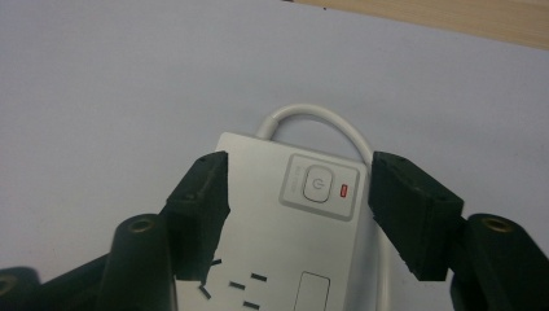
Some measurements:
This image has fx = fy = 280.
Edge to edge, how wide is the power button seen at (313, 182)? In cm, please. Approx. 1.3 centimeters.
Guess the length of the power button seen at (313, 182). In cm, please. Approx. 1.9 centimeters.
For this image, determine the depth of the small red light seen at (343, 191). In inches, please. Approx. 5.8 inches.
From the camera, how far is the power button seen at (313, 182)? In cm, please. Approx. 14.9 centimeters.
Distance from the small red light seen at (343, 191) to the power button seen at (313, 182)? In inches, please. Approx. 0.6 inches.
